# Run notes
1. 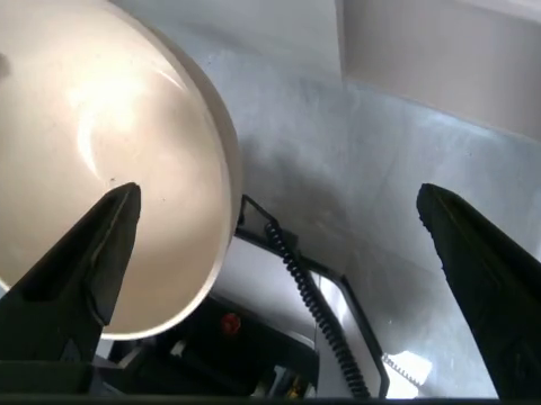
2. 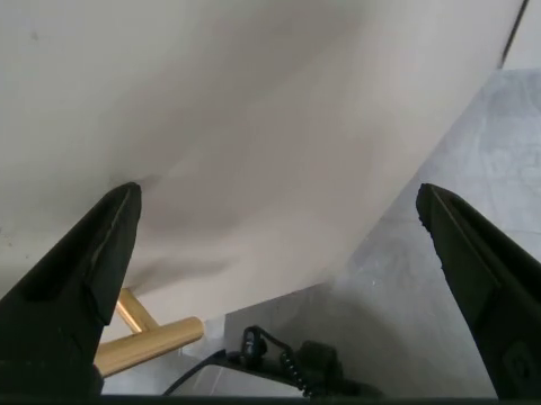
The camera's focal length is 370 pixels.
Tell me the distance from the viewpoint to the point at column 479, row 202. Looks like 61.8 cm.
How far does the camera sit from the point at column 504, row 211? Its depth is about 60.3 cm.
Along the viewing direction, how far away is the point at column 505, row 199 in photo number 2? Approximately 60.3 cm.
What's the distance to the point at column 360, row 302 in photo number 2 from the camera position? Looks like 68.0 cm.
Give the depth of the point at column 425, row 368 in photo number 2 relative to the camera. Roughly 62.6 cm.
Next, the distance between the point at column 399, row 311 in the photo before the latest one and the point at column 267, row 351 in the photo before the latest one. Best guess: 29.5 cm.
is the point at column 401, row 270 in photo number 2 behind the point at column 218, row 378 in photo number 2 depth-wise yes
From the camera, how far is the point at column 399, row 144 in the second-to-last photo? The depth is 67.5 cm.
